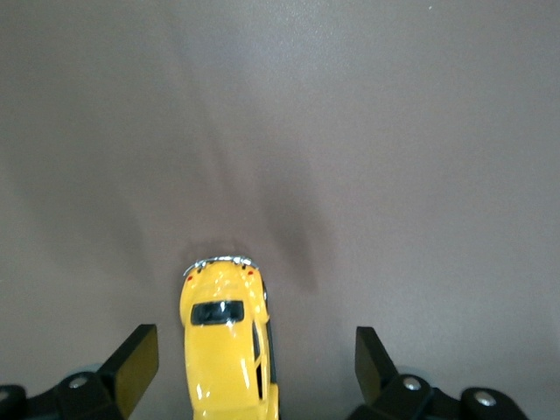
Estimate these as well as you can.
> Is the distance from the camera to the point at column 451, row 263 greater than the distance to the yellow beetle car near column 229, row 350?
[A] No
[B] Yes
[B]
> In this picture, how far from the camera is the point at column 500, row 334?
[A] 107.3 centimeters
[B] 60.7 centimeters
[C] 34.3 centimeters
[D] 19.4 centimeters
[D]
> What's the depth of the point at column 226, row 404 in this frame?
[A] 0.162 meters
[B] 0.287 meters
[A]
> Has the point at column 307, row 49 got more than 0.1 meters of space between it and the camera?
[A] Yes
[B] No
[A]
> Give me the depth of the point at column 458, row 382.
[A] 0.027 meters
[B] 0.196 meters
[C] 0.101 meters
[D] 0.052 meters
[B]
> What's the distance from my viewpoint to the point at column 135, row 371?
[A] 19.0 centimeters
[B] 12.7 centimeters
[B]
